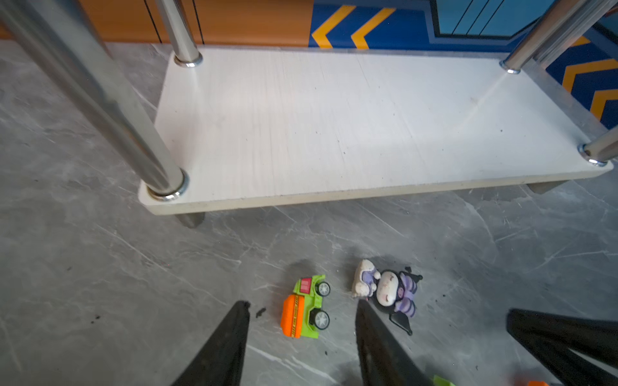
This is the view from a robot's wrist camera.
(1) How about the orange-and-green car, does it exceed 20 mm across? (yes/no)
Solution: Yes.
(2) Work out how far the orange-and-green car at pixel (305, 307) is from the white-faced figurine at pixel (387, 294). Answer in mm.
Solution: Approximately 72 mm.
(3) What's the camera depth reading for the white-faced figurine? Answer in mm.
Solution: Approximately 189 mm.
